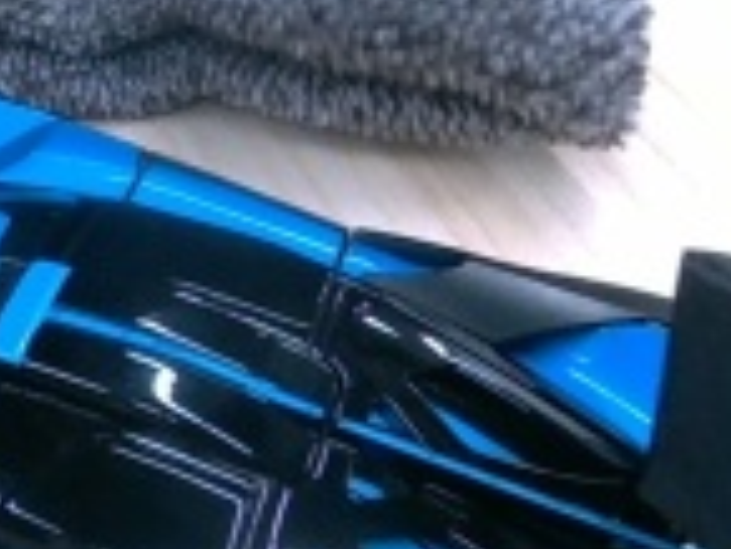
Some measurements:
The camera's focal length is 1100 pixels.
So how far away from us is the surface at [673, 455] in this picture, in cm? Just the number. 9.2
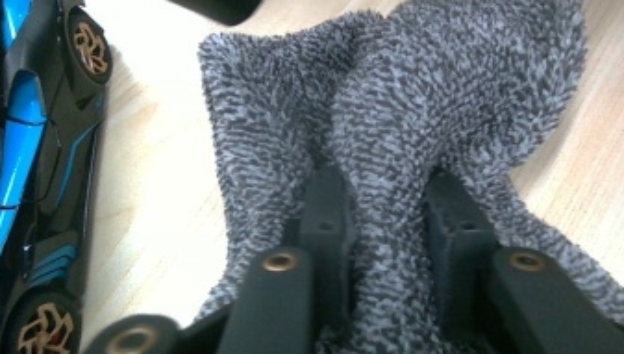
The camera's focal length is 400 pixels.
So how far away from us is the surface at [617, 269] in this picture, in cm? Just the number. 10.5
